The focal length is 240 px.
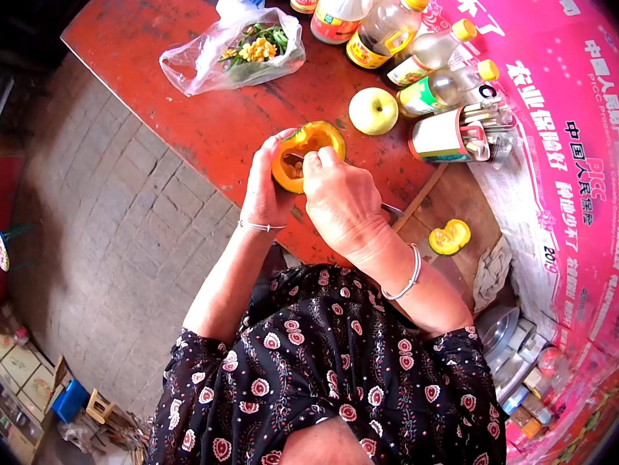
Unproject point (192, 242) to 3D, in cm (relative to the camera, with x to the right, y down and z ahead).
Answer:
(-62.9, 5.5, 117.5)

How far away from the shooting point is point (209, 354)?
242 millimetres

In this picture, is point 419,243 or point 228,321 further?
point 419,243

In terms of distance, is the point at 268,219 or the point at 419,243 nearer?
the point at 268,219

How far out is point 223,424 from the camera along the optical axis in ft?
0.46

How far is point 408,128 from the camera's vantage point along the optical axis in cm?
44.6

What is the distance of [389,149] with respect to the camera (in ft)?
1.47

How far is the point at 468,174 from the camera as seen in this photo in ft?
1.67

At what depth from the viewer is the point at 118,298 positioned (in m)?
1.12

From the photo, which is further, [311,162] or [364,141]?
[364,141]

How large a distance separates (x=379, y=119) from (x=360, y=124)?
41 mm

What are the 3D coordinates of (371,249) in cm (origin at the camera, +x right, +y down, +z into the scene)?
(6.0, 1.6, 22.4)

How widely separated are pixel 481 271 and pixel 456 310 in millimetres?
463

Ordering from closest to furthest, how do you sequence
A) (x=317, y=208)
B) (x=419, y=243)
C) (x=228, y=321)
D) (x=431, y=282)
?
(x=317, y=208)
(x=431, y=282)
(x=228, y=321)
(x=419, y=243)

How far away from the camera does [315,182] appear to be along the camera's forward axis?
0.21 metres

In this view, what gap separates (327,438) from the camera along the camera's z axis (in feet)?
0.44

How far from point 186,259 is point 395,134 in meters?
1.19

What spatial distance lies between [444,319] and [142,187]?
138.1 cm

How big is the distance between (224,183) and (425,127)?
0.39 m

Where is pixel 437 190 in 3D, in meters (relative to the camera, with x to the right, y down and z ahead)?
(0.299, -0.097, 0.499)

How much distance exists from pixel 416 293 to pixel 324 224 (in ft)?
0.42

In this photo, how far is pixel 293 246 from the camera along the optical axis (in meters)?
0.45

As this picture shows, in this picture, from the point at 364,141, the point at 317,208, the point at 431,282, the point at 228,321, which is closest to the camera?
the point at 317,208
